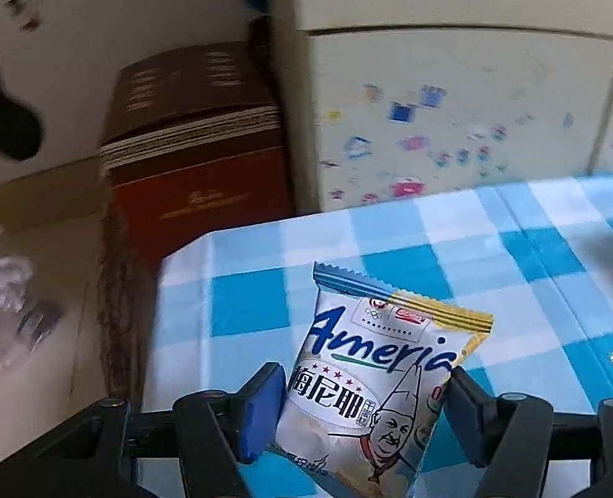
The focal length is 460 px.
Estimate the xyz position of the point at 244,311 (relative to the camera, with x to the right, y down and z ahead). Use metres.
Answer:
(-0.042, 0.042, 0.309)

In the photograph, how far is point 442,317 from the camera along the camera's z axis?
0.147 meters

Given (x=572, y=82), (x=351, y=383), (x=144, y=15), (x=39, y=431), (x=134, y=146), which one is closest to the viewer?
(x=351, y=383)

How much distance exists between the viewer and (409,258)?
32.8cm

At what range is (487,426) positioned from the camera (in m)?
0.096

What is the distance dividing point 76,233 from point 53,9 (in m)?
0.434

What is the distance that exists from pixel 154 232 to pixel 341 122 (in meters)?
0.333

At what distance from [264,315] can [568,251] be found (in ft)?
0.770

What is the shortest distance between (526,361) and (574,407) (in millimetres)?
43

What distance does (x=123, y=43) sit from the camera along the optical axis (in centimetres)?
69.0

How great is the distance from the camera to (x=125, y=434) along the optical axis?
0.273 feet

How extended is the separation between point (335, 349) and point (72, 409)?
577mm

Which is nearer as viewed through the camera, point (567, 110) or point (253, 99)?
point (567, 110)

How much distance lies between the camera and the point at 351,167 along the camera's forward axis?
0.354 meters

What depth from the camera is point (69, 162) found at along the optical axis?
0.814 meters

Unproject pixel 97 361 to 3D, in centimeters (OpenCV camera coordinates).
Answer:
(-31.5, 16.1, 62.3)

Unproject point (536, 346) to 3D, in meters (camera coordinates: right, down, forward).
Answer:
(0.143, 0.062, 0.260)

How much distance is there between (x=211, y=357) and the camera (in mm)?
283

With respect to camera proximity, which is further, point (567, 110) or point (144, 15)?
point (144, 15)

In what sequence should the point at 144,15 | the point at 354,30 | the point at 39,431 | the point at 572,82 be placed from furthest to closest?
1. the point at 144,15
2. the point at 39,431
3. the point at 572,82
4. the point at 354,30

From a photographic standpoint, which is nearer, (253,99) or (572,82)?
(572,82)

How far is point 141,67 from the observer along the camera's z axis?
2.107 feet

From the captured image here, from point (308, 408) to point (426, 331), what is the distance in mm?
45
